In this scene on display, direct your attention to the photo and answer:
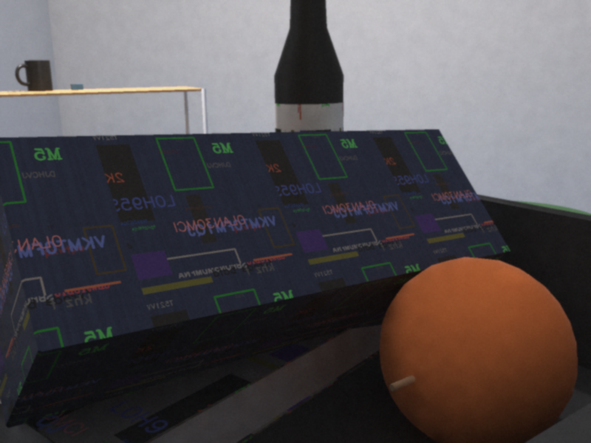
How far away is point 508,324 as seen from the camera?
0.202 m

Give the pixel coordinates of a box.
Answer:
[210,250]

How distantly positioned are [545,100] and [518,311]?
3.206 metres

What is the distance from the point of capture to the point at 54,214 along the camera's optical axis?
0.181m

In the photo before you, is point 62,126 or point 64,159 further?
point 62,126

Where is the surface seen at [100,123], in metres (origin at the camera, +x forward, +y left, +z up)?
(4.210, 1.332, 0.670)

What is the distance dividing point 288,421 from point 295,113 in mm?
309

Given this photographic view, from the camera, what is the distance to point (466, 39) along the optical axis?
3188 millimetres

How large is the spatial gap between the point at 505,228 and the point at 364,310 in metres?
0.101

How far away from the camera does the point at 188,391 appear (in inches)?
9.17

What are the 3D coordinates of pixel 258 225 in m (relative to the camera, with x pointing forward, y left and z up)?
(0.216, 0.013, -0.001)

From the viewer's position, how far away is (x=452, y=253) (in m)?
0.257

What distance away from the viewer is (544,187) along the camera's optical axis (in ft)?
10.533

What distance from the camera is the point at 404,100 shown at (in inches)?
133.19

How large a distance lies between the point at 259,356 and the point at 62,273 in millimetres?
109

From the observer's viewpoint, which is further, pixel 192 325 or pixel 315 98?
pixel 315 98

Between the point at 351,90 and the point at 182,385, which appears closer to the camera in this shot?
the point at 182,385

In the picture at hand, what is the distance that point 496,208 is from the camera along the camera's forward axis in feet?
1.057
